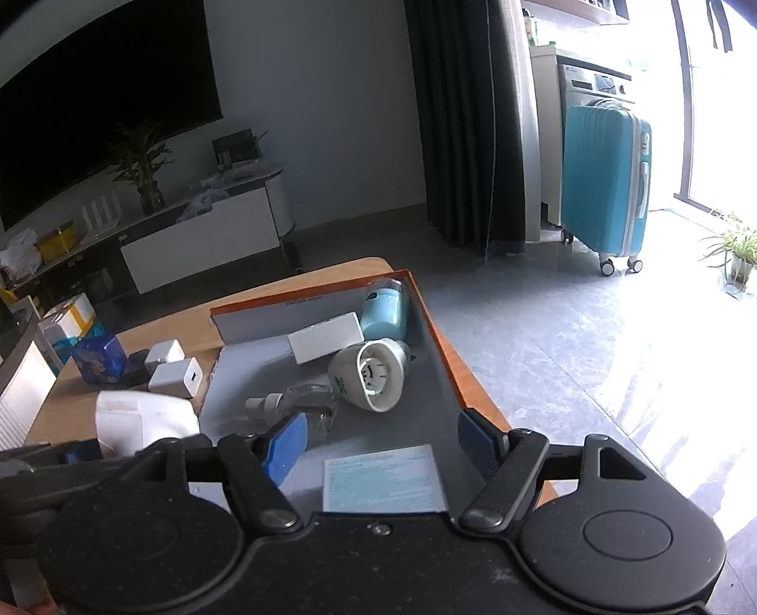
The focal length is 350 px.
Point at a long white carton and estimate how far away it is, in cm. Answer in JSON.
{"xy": [327, 338], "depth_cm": 27.1}
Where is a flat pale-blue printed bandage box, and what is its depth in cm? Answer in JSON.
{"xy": [383, 478], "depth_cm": 18.0}
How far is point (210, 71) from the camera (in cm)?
105.7
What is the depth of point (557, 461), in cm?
8.1
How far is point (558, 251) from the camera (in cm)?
128.0
